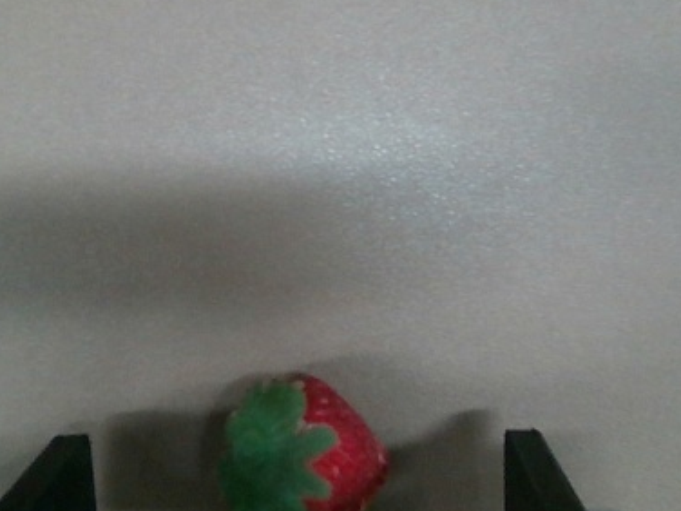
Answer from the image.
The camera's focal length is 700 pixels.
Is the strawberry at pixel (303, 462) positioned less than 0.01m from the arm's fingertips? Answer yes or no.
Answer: no
